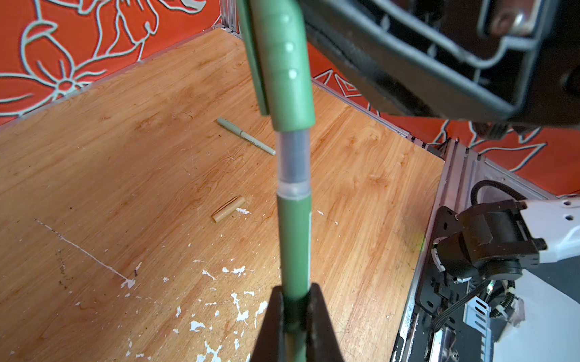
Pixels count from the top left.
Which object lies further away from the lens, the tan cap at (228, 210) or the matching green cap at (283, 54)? tan cap
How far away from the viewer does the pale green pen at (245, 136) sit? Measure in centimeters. 46.6
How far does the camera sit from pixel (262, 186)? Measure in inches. 16.6
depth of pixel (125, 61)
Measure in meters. 0.529
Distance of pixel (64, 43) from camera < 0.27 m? No
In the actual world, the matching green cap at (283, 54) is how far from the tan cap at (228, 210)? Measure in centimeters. 34.8
